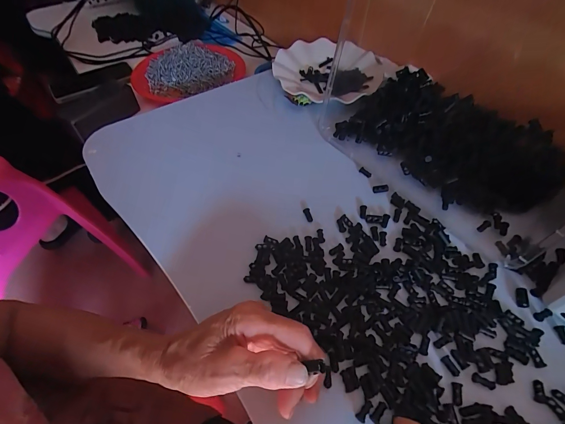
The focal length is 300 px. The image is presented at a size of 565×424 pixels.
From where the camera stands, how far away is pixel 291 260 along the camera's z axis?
1.034ft

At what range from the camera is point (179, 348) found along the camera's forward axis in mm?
215

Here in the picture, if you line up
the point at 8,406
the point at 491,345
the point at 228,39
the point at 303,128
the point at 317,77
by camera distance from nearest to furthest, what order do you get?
the point at 8,406 → the point at 491,345 → the point at 303,128 → the point at 317,77 → the point at 228,39

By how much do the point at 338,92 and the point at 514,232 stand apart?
305 mm

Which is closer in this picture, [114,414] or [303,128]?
[114,414]

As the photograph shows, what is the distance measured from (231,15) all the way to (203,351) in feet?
3.197

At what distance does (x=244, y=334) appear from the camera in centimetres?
21.0

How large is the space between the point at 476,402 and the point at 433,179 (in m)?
0.237

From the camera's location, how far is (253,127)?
1.638 ft

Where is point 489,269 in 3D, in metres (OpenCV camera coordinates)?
(0.216, 0.059, 0.309)

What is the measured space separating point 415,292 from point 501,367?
0.288 feet

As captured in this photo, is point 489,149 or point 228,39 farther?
point 228,39

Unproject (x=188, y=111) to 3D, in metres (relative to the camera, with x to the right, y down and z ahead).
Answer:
(-0.155, -0.165, 0.491)

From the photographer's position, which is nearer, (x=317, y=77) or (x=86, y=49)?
(x=317, y=77)

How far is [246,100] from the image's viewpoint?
19.73 inches

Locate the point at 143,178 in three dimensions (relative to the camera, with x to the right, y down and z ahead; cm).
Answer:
(-22.3, -5.3, 47.9)

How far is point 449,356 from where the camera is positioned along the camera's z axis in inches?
10.26

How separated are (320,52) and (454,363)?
0.500m

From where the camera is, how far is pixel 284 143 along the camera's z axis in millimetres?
475

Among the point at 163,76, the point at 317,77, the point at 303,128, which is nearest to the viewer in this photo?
the point at 303,128

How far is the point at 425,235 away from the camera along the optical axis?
1.098 feet

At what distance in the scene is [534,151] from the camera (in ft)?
1.156

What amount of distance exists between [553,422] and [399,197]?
0.775ft
